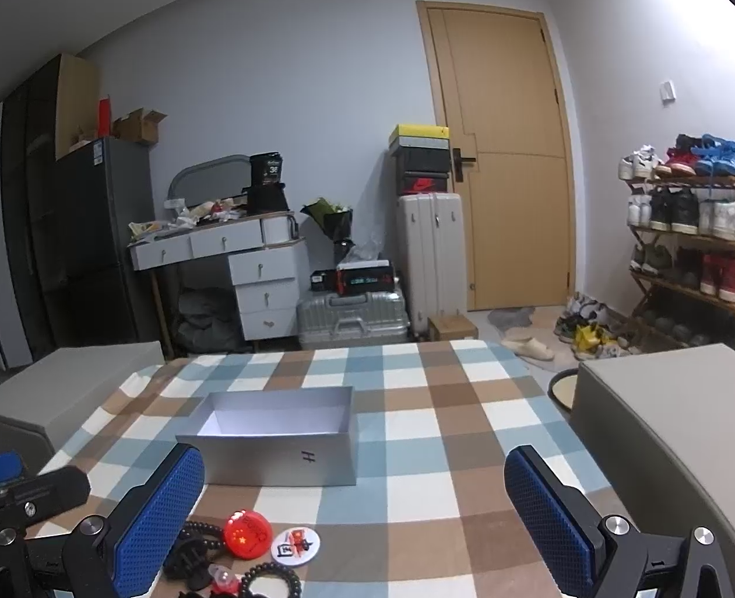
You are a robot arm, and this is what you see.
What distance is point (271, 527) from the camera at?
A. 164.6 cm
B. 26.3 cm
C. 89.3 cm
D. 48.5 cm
B.
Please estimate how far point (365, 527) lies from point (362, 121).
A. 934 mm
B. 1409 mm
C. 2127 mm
C.
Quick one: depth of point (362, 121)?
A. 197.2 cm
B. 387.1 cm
A.
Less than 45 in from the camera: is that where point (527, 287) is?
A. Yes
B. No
B.
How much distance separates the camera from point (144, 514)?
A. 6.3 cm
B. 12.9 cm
A.
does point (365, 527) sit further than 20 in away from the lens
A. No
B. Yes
A.
